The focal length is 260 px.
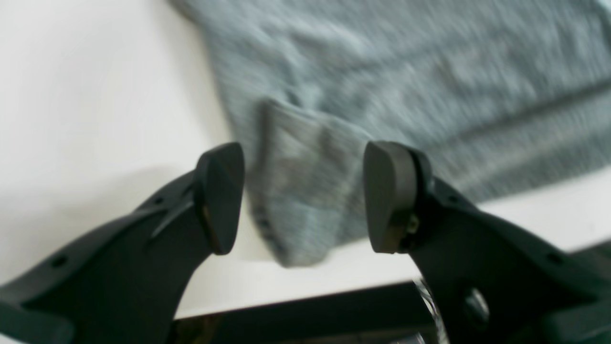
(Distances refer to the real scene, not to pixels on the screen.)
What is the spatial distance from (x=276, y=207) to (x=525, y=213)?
155 mm

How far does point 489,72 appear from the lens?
0.478 feet

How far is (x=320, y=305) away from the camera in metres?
0.191

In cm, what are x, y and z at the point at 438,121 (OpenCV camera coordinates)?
(7.6, -3.2, 15.5)

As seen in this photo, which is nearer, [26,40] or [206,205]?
[206,205]

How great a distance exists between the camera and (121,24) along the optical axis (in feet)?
0.577

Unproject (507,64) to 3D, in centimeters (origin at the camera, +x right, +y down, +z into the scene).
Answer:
(11.0, -6.2, 14.4)

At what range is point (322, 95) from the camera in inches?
6.39

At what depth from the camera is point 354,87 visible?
15.9 cm

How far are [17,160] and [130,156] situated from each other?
103 mm

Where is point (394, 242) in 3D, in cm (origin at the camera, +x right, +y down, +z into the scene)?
(2.8, 2.2, 8.6)

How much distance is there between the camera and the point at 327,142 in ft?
0.528

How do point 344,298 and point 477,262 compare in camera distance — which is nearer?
point 477,262

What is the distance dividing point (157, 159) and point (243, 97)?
0.083m

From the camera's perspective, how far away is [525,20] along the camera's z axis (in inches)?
5.45

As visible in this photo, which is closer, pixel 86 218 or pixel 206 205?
pixel 206 205

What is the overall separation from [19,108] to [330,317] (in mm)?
289

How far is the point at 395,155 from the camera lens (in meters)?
0.083

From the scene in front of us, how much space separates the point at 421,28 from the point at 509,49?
0.049 m

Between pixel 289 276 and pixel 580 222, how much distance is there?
187mm

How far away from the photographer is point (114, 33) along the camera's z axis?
0.585 ft

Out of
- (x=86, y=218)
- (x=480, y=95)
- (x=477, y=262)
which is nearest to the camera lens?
(x=477, y=262)

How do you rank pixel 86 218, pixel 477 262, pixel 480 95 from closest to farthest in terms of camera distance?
pixel 477 262
pixel 480 95
pixel 86 218
